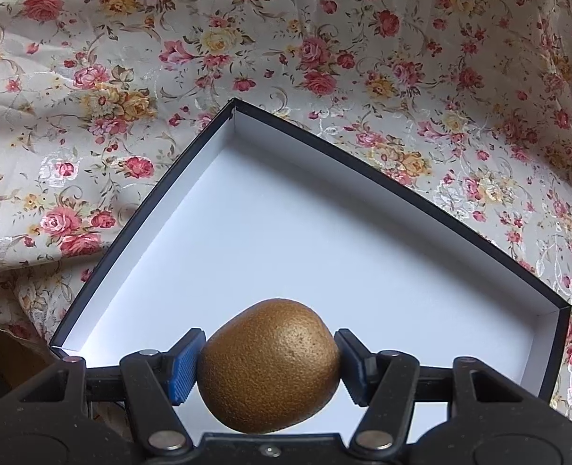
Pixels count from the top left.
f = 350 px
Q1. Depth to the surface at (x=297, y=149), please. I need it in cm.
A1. About 24.7 cm

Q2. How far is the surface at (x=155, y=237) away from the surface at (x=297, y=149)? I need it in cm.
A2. About 11.8 cm

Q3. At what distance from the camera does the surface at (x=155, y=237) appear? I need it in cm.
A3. About 23.5 cm

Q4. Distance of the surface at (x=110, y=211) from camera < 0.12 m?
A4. No

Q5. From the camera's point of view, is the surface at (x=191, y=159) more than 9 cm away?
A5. Yes

